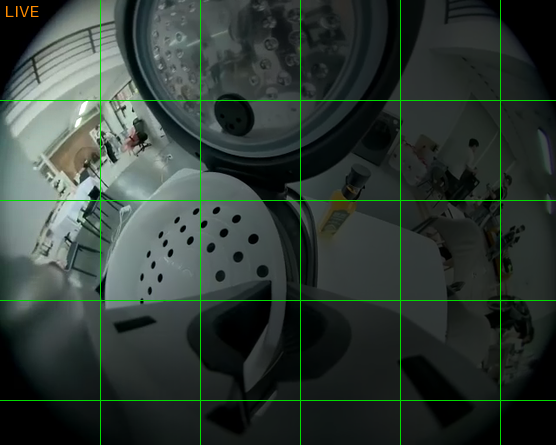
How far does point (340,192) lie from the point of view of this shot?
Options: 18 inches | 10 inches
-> 10 inches
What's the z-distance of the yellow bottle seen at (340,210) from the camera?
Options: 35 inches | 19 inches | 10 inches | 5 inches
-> 10 inches
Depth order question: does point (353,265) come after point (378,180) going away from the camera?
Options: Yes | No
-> No
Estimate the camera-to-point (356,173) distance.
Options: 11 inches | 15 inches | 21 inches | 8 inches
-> 8 inches
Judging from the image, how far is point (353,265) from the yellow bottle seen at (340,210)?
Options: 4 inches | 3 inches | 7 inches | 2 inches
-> 7 inches
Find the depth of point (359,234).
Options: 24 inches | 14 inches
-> 14 inches
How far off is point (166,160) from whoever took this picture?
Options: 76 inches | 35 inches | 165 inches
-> 76 inches
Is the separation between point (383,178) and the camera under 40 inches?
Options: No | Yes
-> No
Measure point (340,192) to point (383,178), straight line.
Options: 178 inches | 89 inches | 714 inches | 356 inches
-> 89 inches
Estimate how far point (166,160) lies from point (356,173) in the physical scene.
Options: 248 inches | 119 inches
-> 119 inches
